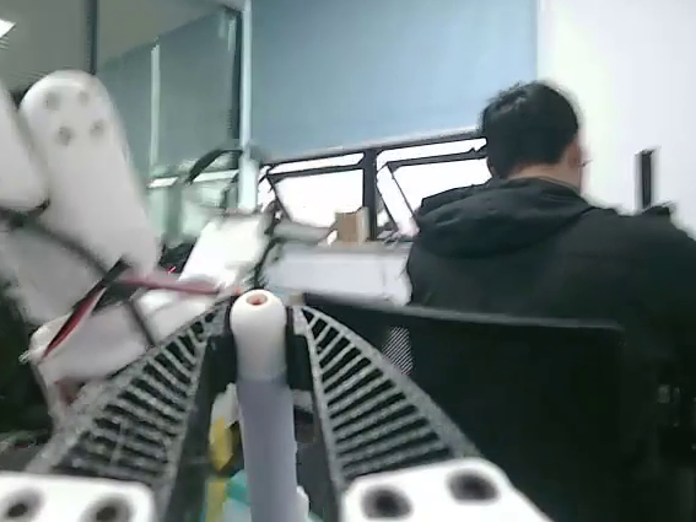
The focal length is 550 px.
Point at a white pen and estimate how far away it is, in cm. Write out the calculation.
Location: (260, 399)
Edges: (238, 409), (292, 404)
Size in the image = √((292 - 238)² + (409 - 404)²) = 54 px
True size ≈ 1.3 cm
Distance from the camera = focal length · true size / size in the image = 550 · 1.3 / 54 = 13.2 cm
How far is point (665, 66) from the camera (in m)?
1.817
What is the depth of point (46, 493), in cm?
7.2
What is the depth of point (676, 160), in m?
1.765
